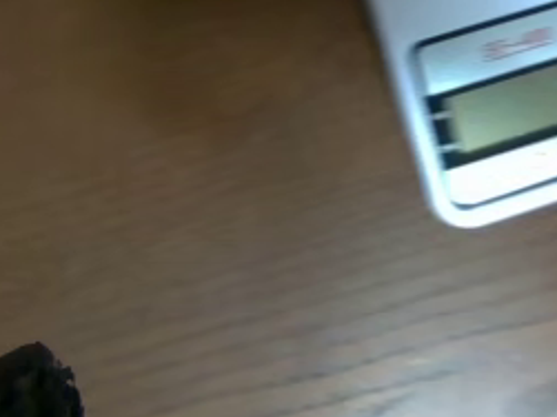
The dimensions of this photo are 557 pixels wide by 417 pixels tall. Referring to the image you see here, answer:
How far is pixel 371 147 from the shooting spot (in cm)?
24.0

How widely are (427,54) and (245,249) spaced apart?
8.8 cm

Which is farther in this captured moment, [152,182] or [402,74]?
[152,182]

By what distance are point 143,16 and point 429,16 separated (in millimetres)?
94

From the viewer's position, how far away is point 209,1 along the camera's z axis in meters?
0.240

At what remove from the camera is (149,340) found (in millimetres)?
253

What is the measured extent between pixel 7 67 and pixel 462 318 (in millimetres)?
170

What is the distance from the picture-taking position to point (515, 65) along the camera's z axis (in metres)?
0.213

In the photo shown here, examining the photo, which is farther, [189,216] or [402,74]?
[189,216]

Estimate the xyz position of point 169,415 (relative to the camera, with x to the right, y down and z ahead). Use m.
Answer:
(-0.034, 0.068, 0.255)

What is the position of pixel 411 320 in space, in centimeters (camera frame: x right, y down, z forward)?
(4.6, 3.8, 24.5)

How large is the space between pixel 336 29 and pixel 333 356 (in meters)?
0.109

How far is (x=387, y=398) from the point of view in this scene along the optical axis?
248 mm

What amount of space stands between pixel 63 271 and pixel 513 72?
6.24 inches

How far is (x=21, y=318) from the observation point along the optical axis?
10.06 inches

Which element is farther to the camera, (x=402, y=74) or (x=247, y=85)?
(x=247, y=85)

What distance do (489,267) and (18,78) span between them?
166mm

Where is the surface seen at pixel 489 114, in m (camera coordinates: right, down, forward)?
(0.066, -0.029, 0.217)

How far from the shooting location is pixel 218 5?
0.240 m

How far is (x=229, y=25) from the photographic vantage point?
0.240 m

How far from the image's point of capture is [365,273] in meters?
0.245
